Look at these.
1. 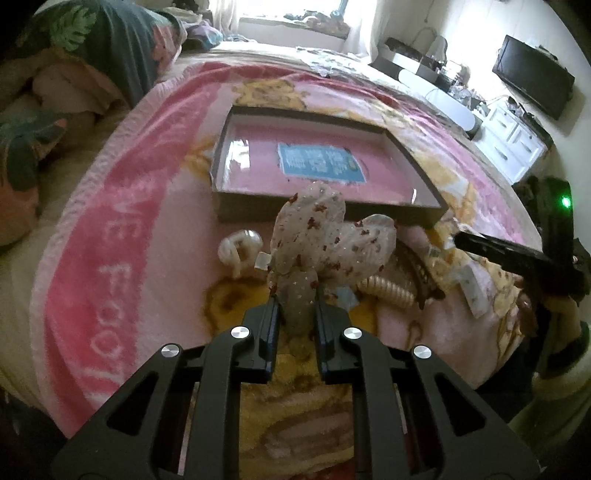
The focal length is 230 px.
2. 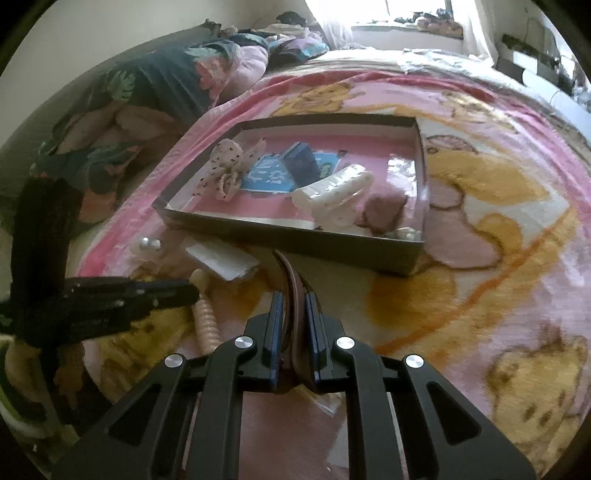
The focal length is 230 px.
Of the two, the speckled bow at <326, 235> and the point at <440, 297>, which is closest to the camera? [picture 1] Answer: The speckled bow at <326, 235>.
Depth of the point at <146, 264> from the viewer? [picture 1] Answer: 17.5 cm.
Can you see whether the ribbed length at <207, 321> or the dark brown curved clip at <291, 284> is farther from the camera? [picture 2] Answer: The ribbed length.
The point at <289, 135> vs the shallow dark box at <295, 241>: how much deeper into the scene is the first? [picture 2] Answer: 16.6 cm.
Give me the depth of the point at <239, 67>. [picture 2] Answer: 60.2 cm.
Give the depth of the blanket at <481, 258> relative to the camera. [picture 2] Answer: 14.6 cm.
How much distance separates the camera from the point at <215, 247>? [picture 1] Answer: 20.1 cm.
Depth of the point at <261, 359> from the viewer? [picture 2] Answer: 7.1 cm.
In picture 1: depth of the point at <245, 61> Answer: 73.1 cm.
